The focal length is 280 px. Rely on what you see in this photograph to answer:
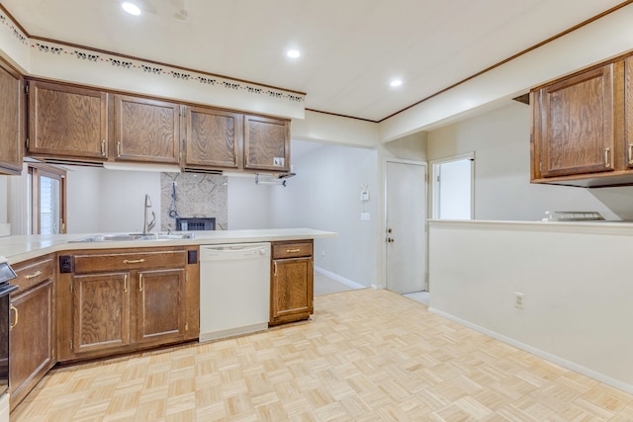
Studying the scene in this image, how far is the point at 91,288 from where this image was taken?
83.6 inches

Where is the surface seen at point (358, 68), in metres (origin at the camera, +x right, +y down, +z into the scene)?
(0.41, -1.40, 2.71)

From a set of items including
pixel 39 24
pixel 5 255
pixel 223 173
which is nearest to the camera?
pixel 5 255

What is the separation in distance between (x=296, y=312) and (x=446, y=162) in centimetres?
319

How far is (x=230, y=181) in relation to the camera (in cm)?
771

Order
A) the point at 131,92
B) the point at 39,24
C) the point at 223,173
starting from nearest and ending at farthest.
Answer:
the point at 39,24 → the point at 131,92 → the point at 223,173

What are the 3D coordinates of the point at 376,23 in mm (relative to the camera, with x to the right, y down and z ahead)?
(444, -1396, 2051)

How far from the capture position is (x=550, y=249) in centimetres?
224

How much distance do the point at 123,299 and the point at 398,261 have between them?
11.7 ft

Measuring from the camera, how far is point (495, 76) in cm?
259

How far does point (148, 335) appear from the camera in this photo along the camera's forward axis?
2.28 meters

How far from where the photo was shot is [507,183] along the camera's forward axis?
3.39 metres

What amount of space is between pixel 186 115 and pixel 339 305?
110 inches

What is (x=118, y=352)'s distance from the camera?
2.22 meters

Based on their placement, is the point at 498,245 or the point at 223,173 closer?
the point at 498,245

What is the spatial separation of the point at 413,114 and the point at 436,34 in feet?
4.77

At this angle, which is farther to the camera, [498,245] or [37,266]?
[498,245]

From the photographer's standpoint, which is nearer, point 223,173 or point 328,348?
point 328,348

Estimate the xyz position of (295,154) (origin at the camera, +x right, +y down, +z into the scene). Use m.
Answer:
(-0.49, -1.31, 6.41)

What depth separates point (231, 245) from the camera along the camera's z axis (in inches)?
102

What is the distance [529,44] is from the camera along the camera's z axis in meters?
2.26

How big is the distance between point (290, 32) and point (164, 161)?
168cm

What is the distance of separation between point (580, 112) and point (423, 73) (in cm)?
130
